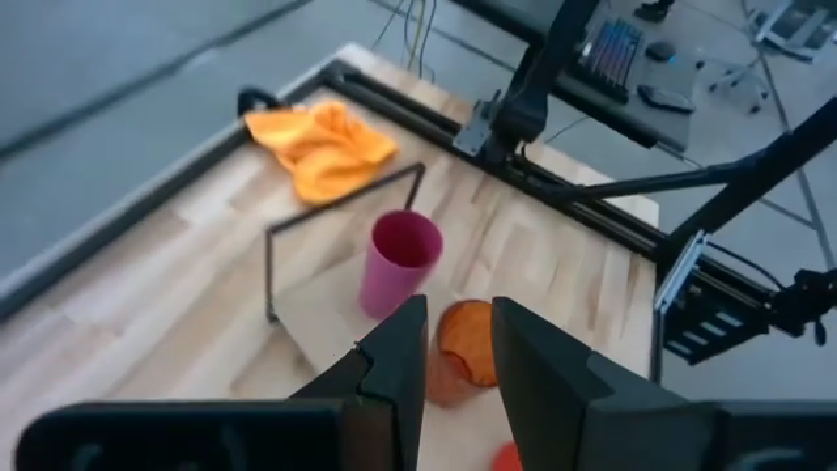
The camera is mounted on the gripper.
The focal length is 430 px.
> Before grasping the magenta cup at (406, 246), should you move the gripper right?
Nope
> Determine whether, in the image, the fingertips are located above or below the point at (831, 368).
Above
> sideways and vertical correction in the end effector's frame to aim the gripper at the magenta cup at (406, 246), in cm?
3.0 cm left / 12.2 cm down
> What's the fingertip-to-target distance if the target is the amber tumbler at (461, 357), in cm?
34.8 cm
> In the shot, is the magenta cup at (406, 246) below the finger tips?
Nope
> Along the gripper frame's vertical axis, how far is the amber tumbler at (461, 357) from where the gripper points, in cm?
21.0 cm down
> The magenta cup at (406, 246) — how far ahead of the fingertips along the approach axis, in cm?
36.8 cm
